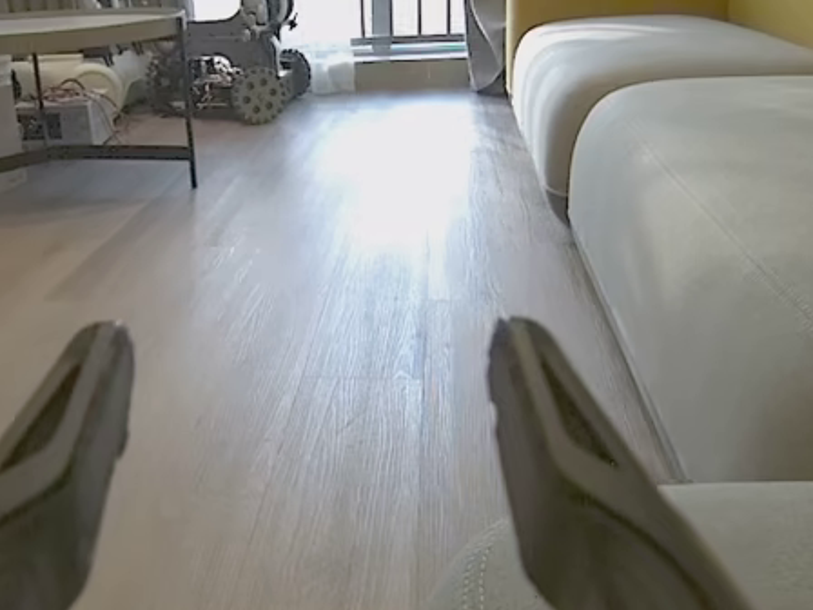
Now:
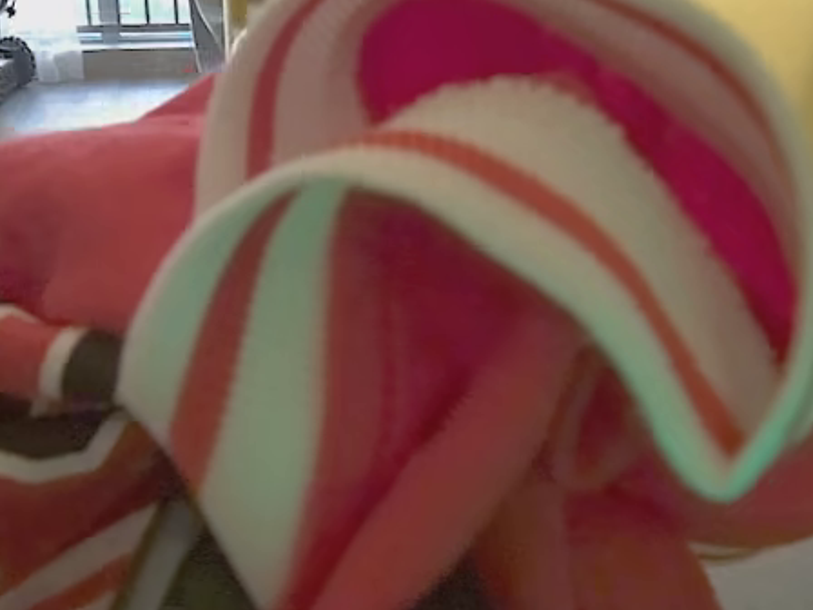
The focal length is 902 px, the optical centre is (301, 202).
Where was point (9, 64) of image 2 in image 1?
[289, 74]
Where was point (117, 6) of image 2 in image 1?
[390, 18]
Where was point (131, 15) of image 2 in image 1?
[403, 27]
